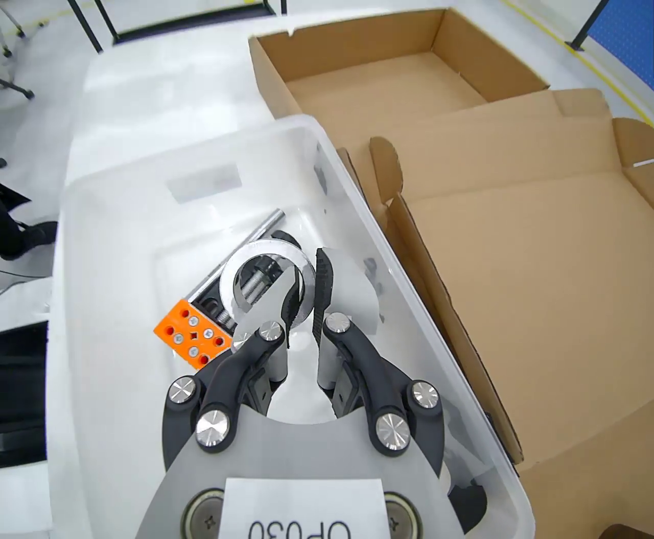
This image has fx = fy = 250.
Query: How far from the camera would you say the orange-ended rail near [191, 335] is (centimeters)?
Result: Close to 18.1 centimeters.
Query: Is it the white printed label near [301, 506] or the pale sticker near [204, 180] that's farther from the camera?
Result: That would be the pale sticker.
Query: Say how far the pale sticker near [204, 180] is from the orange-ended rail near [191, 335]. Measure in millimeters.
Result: About 128 millimeters apart.
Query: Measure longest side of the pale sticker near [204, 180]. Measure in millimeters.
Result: I make the pale sticker near [204, 180] about 59 millimeters.
